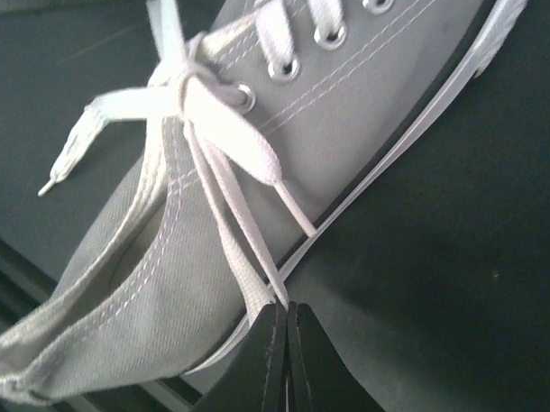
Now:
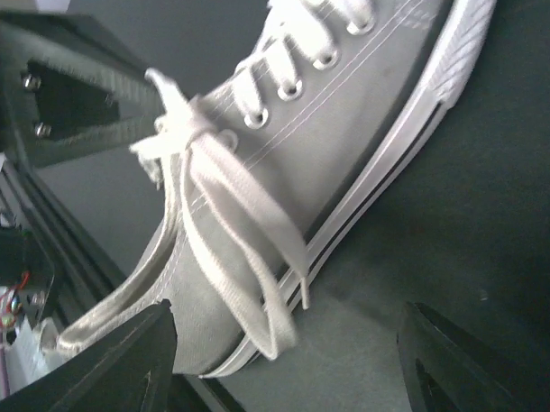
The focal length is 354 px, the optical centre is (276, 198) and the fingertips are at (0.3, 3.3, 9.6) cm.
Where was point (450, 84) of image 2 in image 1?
[492, 52]
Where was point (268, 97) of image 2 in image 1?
[301, 43]
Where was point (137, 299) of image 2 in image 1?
[101, 301]
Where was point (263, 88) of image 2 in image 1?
[297, 30]
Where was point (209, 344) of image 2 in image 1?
[198, 346]
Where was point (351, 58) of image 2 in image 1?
[409, 2]
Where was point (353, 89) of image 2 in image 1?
[409, 43]
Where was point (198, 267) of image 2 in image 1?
[194, 256]
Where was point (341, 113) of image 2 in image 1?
[389, 71]
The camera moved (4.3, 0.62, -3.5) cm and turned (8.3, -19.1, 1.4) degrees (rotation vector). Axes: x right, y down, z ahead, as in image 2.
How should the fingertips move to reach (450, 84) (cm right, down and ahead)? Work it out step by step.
Match in image 1: (492, 52)
Lens distortion: small
With the camera's turn undone = (492, 52) rotated by (-8.3, 19.1, -1.4) degrees = (678, 65)
Parallax in x = 678 - 450 = 228 px
Pixels from centre = 678 - 276 = 402 px
Depth = (focal length * move right - pixels from centre * move ahead) / parallax = (354 * 4.3 - 402 * (-3.5)) / 228 = (1522.2 - (-1407)) / 228 = 2929.2 / 228 = 12.8 cm
Right of the camera = (x - centre x) * depth / focal length = (450 - 276) * 12.8 / 354 = 6.3 cm
Down from the camera = (y - centre y) * depth / focal length = (84 - 198) * 12.8 / 354 = -4.1 cm
From the fingertips = (right, down, depth) - fingertips = (6.3, -4.1, 12.8) - (0.3, 3.3, 9.6) = (6.0, -7.4, 3.2) cm
Would closing now pinch that exact spot? no
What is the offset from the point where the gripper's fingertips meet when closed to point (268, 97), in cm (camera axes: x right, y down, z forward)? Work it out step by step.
Match in image 1: (301, 43)
Lens distortion: small
With the camera's turn undone = (301, 43) rotated by (-8.3, 19.1, -1.4) degrees = (419, 90)
Parallax in x = 419 - 268 = 151 px
Pixels from centre = 419 - 276 = 143 px
Depth = (focal length * move right - pixels from centre * move ahead) / parallax = (354 * 4.3 - 143 * (-3.5)) / 151 = (1522.2 - (-500.5)) / 151 = 2022.7 / 151 = 13.4 cm
Right of the camera = (x - centre x) * depth / focal length = (268 - 276) * 13.4 / 354 = -0.3 cm
Down from the camera = (y - centre y) * depth / focal length = (97 - 198) * 13.4 / 354 = -3.8 cm
From the fingertips = (right, down, depth) - fingertips = (-0.3, -3.8, 13.4) - (0.3, 3.3, 9.6) = (-0.6, -7.1, 3.8) cm
Would closing now pinch that exact spot? no
